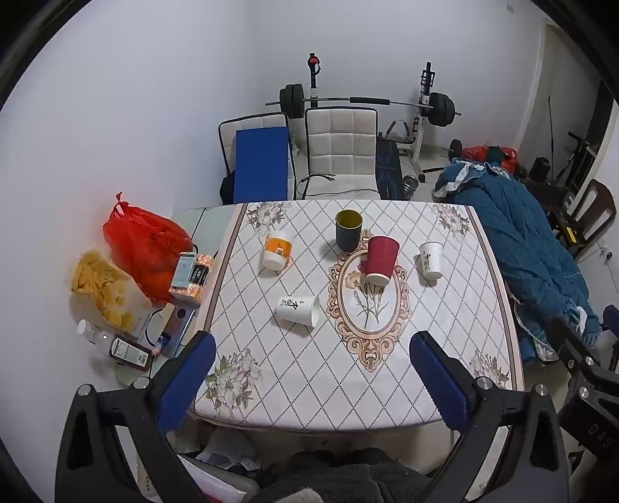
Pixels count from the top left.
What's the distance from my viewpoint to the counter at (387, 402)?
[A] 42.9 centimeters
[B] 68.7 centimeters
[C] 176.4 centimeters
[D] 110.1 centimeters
[A] 42.9 centimeters
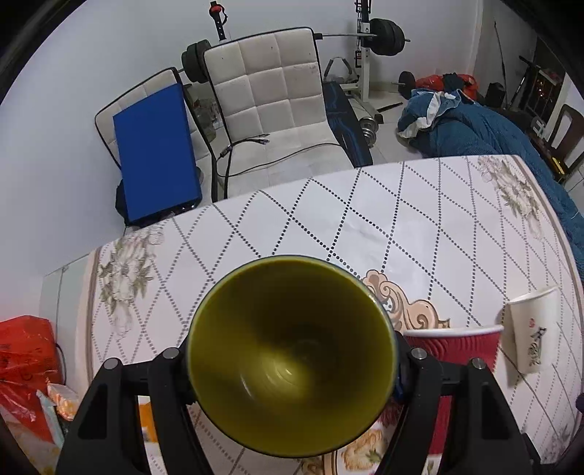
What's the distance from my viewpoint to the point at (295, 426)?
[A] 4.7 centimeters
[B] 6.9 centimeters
[B] 6.9 centimeters
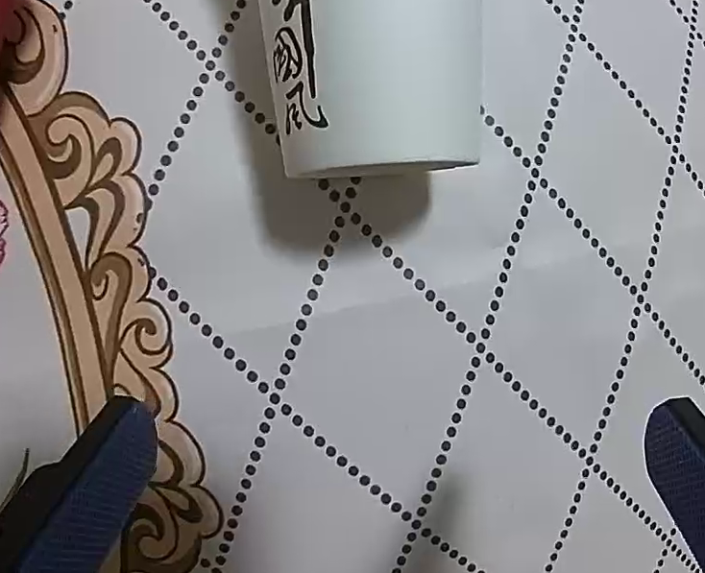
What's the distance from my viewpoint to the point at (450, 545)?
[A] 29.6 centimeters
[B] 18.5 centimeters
[B] 18.5 centimeters
